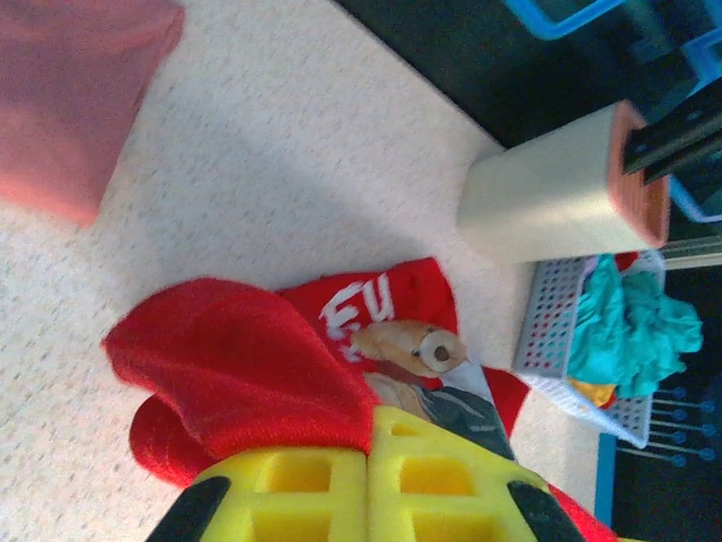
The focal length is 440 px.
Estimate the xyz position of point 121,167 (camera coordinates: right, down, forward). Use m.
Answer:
(-0.192, -0.082, 0.349)

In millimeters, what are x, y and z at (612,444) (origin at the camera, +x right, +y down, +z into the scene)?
(447, 309, 773)

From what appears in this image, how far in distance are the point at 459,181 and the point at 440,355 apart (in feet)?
0.931

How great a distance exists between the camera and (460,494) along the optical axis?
0.226 ft

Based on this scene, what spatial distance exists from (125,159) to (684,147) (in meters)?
0.518

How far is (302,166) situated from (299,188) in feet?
0.078

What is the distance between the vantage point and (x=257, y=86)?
1.409 feet

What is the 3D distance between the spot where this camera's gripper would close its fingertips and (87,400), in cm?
30.7

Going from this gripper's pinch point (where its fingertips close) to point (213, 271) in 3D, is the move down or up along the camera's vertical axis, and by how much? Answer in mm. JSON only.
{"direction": "up", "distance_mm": 33}

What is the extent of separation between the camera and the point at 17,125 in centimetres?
27.9

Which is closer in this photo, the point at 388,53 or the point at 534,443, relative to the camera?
the point at 388,53

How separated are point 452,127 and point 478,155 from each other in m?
0.060

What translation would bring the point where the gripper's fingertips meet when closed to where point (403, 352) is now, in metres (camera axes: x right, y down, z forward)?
(0.038, 0.041, 0.310)

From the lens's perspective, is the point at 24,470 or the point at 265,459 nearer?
the point at 265,459

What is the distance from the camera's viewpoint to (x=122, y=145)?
1.047ft

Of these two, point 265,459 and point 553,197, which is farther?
point 553,197

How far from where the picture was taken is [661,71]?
494mm

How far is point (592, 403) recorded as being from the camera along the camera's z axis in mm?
583

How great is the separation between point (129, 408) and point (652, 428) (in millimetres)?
818

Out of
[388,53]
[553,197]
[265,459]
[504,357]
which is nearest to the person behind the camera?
[265,459]

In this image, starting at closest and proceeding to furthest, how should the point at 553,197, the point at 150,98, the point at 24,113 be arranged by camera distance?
the point at 24,113 → the point at 150,98 → the point at 553,197

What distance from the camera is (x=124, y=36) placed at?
0.335 meters

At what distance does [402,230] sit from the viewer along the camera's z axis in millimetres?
523

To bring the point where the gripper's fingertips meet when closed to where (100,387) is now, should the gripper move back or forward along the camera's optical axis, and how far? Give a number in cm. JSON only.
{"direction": "forward", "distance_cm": 23.0}

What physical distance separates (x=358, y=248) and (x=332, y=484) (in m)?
0.422

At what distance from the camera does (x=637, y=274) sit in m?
0.715

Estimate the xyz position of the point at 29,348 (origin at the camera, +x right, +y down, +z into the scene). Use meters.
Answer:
(-0.229, 0.054, 0.301)
